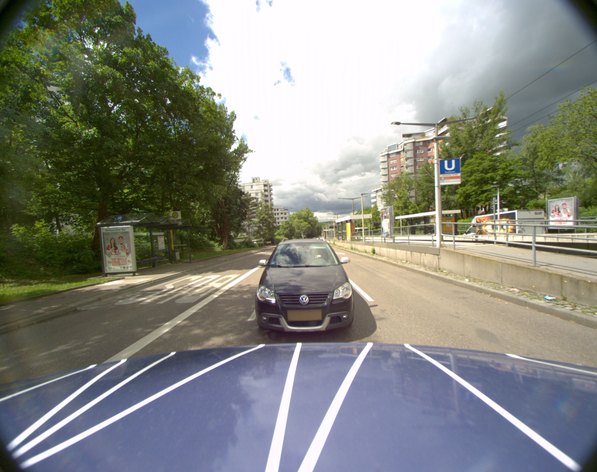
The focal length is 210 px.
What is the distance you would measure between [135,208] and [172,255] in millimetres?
4058

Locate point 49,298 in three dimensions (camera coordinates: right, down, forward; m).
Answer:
(-7.32, 1.77, 6.13)

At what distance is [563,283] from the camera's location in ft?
12.9

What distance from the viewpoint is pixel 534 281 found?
4.39 metres

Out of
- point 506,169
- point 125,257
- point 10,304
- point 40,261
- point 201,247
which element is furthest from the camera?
point 506,169

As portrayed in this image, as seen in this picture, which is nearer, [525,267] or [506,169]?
[525,267]

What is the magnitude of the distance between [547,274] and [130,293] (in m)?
10.9

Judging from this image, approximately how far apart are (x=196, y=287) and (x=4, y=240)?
12367mm

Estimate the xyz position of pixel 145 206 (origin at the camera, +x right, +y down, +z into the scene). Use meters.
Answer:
(-12.31, -2.51, 16.71)

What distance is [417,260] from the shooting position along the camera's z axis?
9.04 meters

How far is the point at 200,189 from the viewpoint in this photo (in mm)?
14139

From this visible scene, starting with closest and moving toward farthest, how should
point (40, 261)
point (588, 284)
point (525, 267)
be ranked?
point (588, 284) → point (525, 267) → point (40, 261)

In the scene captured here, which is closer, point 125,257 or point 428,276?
point 428,276

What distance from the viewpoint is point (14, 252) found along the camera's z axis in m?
10.6

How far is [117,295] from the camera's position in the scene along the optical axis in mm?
6312

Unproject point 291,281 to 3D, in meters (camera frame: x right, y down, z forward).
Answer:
(-0.13, 0.73, 3.55)

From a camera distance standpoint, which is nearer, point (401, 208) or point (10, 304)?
point (10, 304)

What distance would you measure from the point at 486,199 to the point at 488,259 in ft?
131

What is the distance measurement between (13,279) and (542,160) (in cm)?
4194

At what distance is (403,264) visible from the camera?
1019 cm

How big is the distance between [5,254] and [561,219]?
1204 inches

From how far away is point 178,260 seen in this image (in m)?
14.1

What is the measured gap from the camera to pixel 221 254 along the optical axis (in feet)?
67.8
